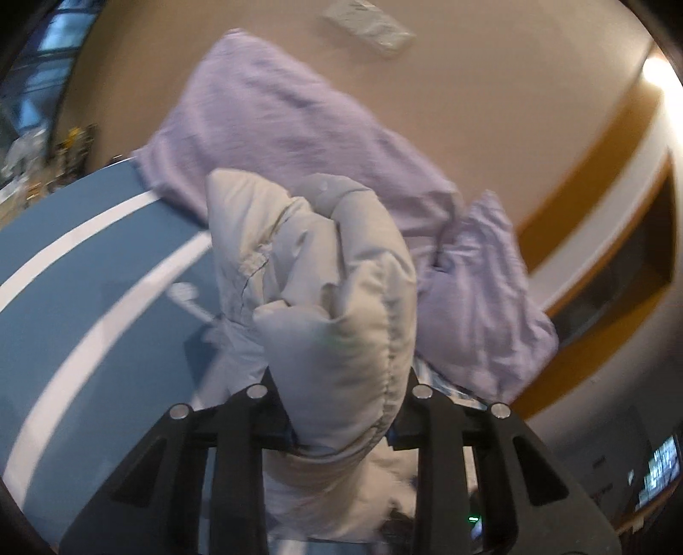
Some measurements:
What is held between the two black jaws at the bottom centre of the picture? A bundle of off-white fabric
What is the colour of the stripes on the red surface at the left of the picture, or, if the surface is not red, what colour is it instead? Blue
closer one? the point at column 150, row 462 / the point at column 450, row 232 The point at column 150, row 462.
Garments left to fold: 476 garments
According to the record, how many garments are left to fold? 476 garments
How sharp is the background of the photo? Somewhat blurry
